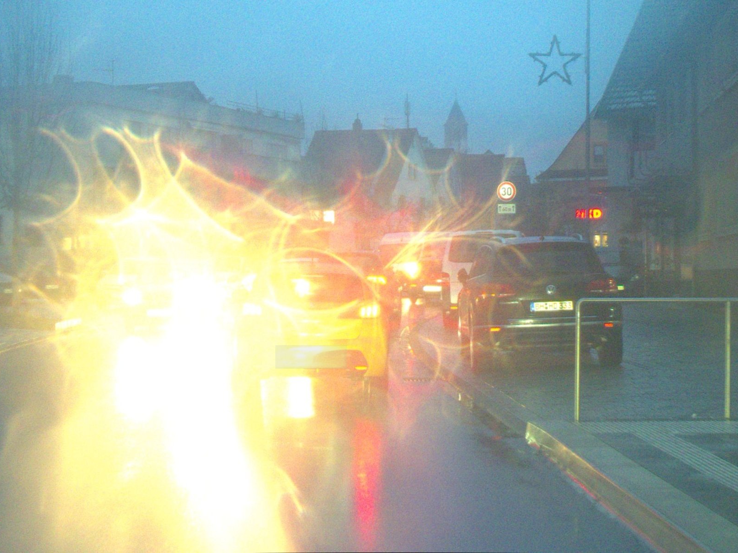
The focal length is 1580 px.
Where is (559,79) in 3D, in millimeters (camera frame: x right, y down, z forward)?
(4667, -4785, 38600)

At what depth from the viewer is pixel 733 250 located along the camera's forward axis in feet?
113

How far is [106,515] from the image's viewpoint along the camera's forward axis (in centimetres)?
923

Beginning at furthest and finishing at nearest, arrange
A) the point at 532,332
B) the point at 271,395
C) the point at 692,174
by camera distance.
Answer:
1. the point at 692,174
2. the point at 532,332
3. the point at 271,395

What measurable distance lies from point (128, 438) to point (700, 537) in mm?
6450

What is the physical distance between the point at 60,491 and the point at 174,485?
28.4 inches

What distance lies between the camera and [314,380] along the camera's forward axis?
16275 mm

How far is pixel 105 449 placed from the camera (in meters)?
12.6

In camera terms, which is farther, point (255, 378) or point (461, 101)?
point (461, 101)

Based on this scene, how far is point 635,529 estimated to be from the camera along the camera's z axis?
8867mm

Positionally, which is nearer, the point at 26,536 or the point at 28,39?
the point at 26,536

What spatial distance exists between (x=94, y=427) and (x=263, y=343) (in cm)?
304

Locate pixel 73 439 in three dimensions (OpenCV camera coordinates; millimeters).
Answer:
(-2433, 1335, 13034)

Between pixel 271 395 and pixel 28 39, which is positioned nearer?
pixel 271 395

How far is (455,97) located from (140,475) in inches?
1484

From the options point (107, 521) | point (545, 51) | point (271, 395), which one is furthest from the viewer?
point (545, 51)

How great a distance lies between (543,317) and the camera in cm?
1951

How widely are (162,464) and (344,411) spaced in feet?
15.9

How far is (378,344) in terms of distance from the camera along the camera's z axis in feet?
53.9

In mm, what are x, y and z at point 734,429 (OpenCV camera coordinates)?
(2907, 1209, 12552)

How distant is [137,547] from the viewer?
8329mm

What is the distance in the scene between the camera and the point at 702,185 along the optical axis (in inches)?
1514

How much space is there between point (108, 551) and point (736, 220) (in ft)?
92.5
